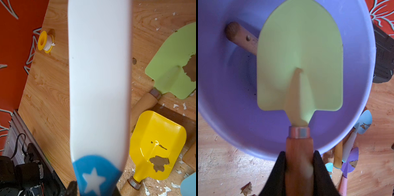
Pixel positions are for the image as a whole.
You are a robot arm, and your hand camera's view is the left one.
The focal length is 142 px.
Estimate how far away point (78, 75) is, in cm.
6.2
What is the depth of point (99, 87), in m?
0.061
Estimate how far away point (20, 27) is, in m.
0.520
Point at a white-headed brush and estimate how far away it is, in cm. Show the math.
Position in the image: (99, 72)
Edge pixels: (70, 111), (129, 111)
Size in the image = 129 − 70 = 59 px
Actual size ≈ 2.7 cm
Depth = focal length × actual size / size in the image = 142 × 2.7 / 59 = 6.5 cm
